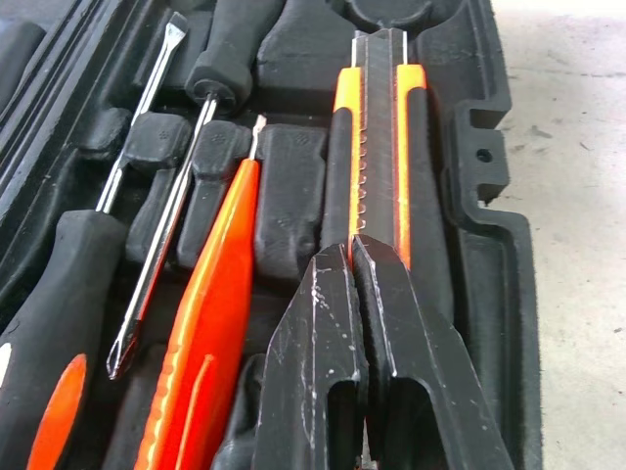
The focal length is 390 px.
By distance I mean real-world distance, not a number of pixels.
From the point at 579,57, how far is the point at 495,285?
0.129 m

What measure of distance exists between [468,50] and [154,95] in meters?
0.113

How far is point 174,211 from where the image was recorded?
4.56 inches

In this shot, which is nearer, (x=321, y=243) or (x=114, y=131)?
(x=321, y=243)

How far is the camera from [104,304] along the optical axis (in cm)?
10.7

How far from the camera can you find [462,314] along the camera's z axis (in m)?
0.099

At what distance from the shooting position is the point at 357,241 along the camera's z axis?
0.312 ft

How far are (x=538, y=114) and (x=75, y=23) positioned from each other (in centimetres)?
18.1

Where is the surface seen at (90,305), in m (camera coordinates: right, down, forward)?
(-0.060, 0.019, 0.103)

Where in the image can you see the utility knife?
(378, 146)

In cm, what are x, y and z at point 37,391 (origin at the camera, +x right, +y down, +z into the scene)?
(-6.6, 3.7, 9.1)

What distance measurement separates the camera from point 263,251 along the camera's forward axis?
10.9 centimetres

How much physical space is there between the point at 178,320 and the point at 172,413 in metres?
0.021

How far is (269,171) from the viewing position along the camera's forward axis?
117 mm

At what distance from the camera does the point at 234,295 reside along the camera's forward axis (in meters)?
0.102

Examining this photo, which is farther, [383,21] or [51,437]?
[383,21]

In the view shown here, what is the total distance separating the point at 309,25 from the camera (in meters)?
0.144

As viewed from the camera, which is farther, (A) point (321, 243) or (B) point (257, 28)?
(B) point (257, 28)
